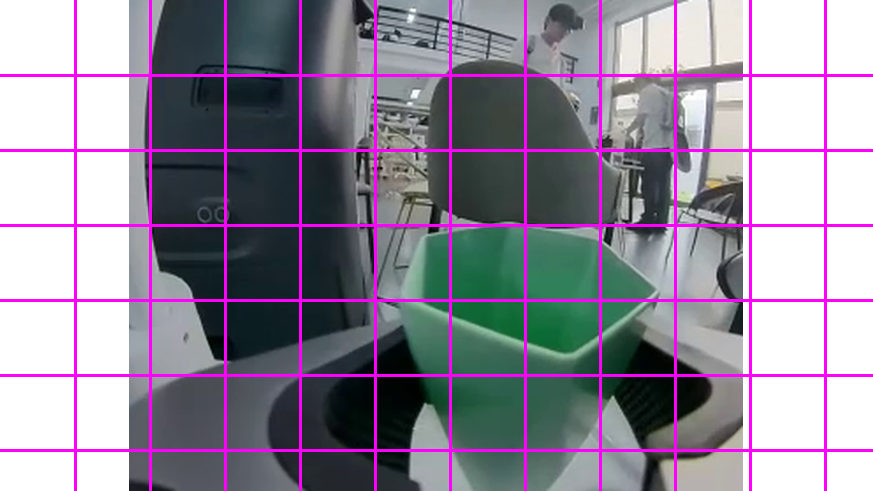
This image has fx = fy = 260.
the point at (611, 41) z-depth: 382.1 centimetres
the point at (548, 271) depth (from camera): 10.9 centimetres
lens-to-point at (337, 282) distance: 46.1 centimetres
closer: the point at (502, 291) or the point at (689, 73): the point at (502, 291)
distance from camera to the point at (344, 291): 48.1 centimetres
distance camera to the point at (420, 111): 499.9 centimetres
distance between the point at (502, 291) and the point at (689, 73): 565.0 centimetres
